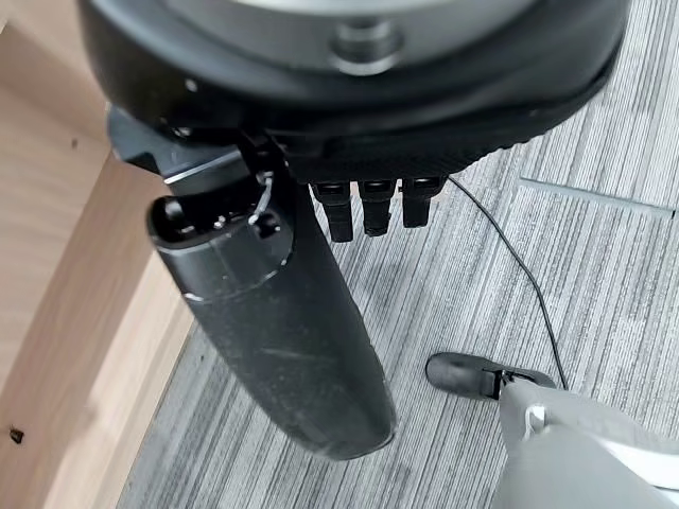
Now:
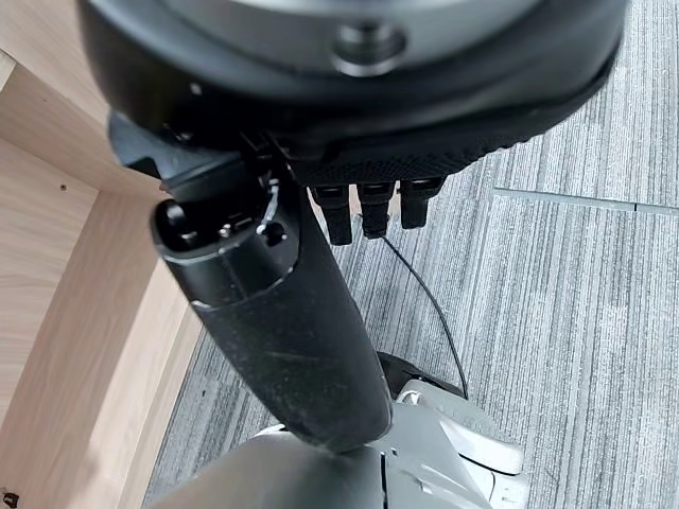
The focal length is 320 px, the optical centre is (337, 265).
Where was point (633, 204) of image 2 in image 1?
[671, 211]
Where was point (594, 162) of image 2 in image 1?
[636, 159]
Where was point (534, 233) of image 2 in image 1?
[557, 232]
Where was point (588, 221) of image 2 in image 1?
[618, 224]
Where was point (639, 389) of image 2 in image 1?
[642, 408]
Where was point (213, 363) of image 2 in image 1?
hidden
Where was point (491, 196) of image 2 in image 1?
[516, 187]
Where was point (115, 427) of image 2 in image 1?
[115, 382]
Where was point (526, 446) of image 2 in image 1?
hidden
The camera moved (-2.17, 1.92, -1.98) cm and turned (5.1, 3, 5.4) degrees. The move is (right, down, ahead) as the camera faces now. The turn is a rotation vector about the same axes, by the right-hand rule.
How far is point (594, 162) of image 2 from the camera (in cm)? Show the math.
Match in image 1: (636, 159)
Lens distortion: small
Corrected for the turn = (636, 159) rotated by (-5.1, -3, -5.4) degrees = (590, 169)
Disparity in y = 169 − 162 = 7 px, too small to triangulate
Depth ≈ 60.9 cm
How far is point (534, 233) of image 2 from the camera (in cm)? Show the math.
Match in image 1: (557, 232)
Lens distortion: small
Corrected for the turn = (557, 232) rotated by (-5.1, -3, -5.4) degrees = (529, 242)
Disparity in y = 242 − 233 = 9 px, too small to triangulate
Depth ≈ 60.2 cm
